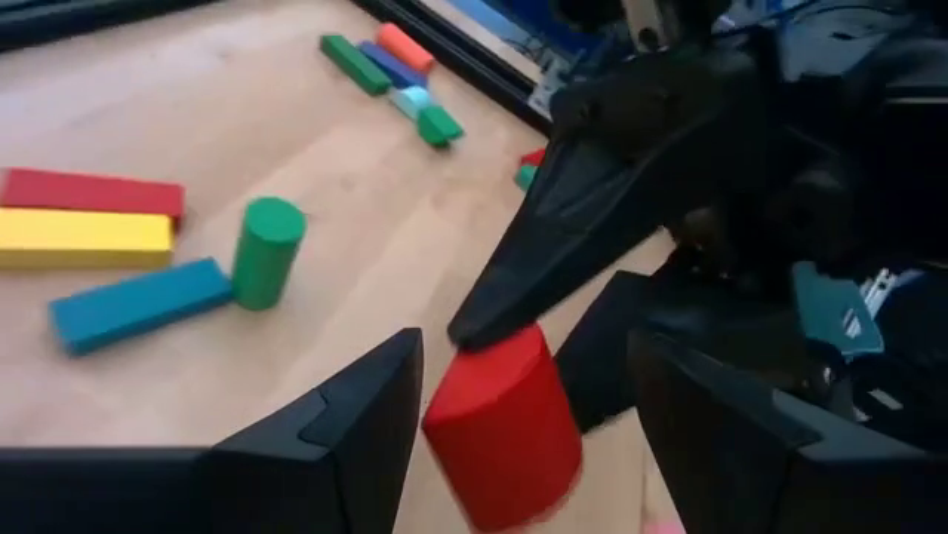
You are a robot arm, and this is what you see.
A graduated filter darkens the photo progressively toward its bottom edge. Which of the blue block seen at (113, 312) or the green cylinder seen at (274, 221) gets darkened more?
the blue block

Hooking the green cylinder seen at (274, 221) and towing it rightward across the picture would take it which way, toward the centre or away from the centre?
toward the centre

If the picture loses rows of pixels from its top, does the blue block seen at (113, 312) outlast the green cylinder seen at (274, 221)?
yes

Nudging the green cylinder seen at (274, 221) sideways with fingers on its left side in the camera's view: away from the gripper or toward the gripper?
toward the gripper

